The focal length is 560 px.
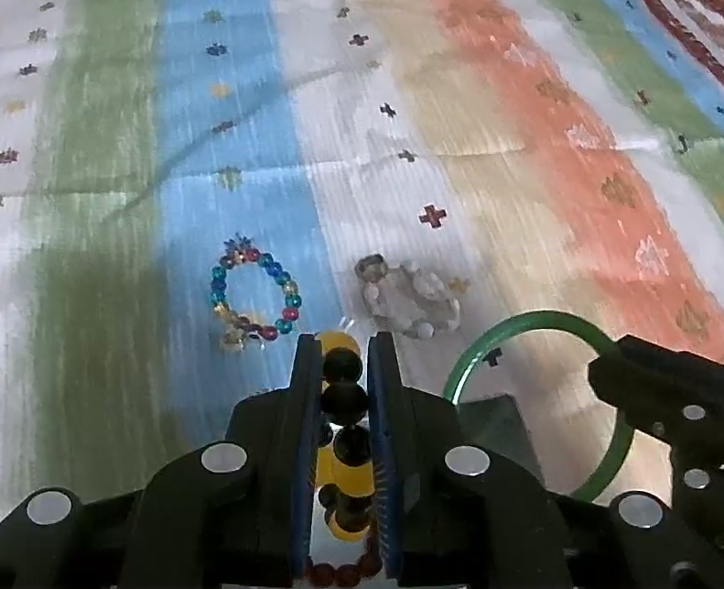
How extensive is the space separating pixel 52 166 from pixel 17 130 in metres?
0.062

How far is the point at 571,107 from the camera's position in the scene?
517 millimetres

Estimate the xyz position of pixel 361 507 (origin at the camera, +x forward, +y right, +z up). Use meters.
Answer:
(0.120, 0.000, -0.048)

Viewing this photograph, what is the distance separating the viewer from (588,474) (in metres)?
0.315

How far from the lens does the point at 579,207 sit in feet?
1.445

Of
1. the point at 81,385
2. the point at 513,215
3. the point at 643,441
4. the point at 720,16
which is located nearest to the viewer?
the point at 81,385

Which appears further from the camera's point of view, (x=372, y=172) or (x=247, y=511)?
(x=372, y=172)

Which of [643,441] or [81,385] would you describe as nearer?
[81,385]

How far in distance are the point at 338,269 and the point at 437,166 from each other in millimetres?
126

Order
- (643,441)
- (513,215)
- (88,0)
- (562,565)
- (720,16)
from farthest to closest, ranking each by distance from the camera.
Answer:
(720,16) → (88,0) → (513,215) → (643,441) → (562,565)

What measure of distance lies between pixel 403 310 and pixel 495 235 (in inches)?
3.90

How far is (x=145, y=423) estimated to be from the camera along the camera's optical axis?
29.7 cm

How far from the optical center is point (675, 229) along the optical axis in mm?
450

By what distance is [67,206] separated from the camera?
1.203 feet

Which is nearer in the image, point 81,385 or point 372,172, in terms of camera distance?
point 81,385

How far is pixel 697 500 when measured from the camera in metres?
0.114

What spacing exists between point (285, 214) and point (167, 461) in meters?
0.191

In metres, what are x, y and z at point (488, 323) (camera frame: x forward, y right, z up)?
(0.368, 0.084, -0.020)

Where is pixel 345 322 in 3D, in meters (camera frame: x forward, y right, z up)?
(0.356, -0.010, -0.018)

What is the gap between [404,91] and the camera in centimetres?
48.4

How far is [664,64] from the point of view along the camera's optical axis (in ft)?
2.028

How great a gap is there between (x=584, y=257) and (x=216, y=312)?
0.275 metres

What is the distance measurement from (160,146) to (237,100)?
82 mm
